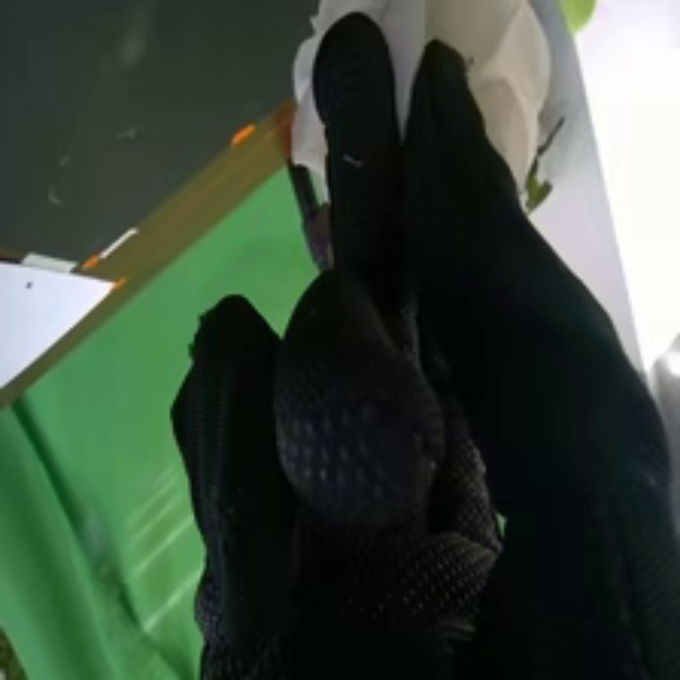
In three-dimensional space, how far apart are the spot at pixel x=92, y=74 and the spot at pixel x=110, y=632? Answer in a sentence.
The estimated distance from the spot at pixel x=110, y=632 to the spot at pixel x=92, y=74 is 132.2 cm.
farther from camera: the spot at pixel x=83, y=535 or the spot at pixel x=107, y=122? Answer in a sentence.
Between the spot at pixel x=83, y=535 and the spot at pixel x=107, y=122, the object deeper in the scene is the spot at pixel x=83, y=535.
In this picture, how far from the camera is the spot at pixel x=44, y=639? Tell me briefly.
The spot at pixel x=44, y=639 sits 106.5 cm from the camera.
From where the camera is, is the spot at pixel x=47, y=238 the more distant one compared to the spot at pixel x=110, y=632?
No
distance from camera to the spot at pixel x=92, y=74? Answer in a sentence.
The spot at pixel x=92, y=74 appears at a camera distance of 12.4 cm.
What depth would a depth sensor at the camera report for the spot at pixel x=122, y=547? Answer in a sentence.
The range from the camera to the spot at pixel x=122, y=547 is 111.5 cm.
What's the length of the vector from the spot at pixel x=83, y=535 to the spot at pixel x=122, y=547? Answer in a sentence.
Going straight from the spot at pixel x=83, y=535 to the spot at pixel x=122, y=547 covers 12.1 cm.
